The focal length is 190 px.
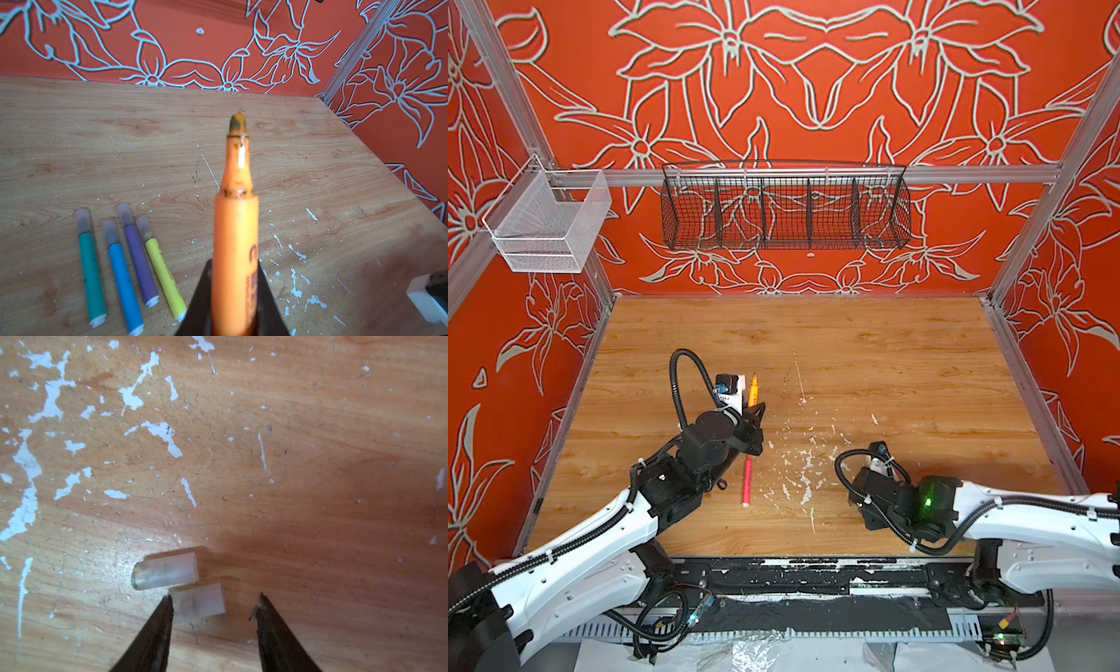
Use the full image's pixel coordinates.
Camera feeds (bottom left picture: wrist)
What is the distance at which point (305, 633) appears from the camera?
11.8 centimetres

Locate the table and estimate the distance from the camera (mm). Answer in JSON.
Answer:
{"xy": [330, 452], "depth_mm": 116}

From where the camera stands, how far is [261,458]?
0.116 metres

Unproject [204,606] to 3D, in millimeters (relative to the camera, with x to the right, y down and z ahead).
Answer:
(-11, 53, 107)

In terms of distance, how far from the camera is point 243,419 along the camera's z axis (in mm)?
115

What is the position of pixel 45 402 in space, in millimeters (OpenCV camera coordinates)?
(-118, -63, 116)

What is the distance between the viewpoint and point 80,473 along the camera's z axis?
0.383 feet

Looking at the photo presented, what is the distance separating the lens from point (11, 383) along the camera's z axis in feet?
0.380

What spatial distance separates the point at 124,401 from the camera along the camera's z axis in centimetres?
11.5

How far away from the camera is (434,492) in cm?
11.6

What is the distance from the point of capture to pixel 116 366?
4.53 inches

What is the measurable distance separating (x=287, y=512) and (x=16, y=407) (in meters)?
0.187

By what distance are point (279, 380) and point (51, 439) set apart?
0.150 meters

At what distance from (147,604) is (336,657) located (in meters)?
0.119

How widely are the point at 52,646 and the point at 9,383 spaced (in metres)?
0.164
